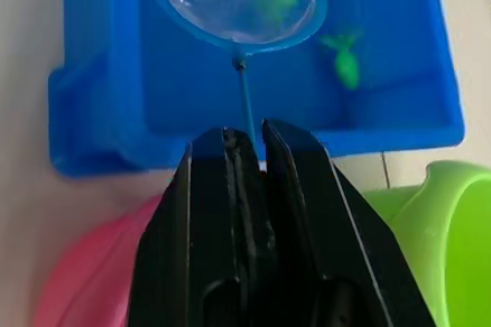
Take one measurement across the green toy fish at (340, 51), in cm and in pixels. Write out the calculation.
True span ≈ 2.8 cm
Edges: (340, 35), (340, 80)
Span in pixels = 80 - 35 = 45 px
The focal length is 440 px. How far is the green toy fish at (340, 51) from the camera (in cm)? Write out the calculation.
Depth = focal length · true span / span in pixels = 440 · 2.8 / 45 = 27.4 cm
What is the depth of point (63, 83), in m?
0.181
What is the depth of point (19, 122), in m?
0.173
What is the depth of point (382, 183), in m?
0.270
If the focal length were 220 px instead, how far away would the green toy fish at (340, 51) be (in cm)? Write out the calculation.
Depth = focal length · true span / span in pixels = 220 · 2.8 / 45 = 13.7 cm
